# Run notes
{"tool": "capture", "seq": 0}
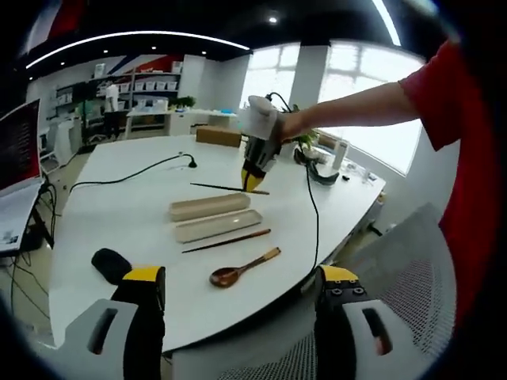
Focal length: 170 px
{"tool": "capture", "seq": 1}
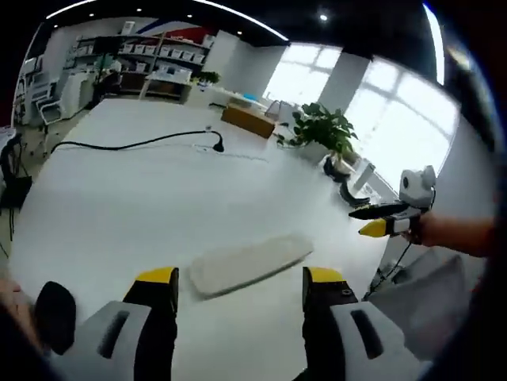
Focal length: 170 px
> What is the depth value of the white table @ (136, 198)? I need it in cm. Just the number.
26.2
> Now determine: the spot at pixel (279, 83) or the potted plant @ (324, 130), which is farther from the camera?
spot at pixel (279, 83)
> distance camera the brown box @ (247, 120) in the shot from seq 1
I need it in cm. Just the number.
89.4
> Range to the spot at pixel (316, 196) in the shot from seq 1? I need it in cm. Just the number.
60.0
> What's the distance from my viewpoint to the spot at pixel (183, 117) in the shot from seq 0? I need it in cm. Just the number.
293.1
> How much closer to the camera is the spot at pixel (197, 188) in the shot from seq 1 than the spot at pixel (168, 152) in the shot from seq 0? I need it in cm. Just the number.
44.8
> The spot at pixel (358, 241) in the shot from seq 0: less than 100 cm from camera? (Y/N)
N.
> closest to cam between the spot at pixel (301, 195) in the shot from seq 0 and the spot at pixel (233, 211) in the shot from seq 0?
spot at pixel (233, 211) in the shot from seq 0
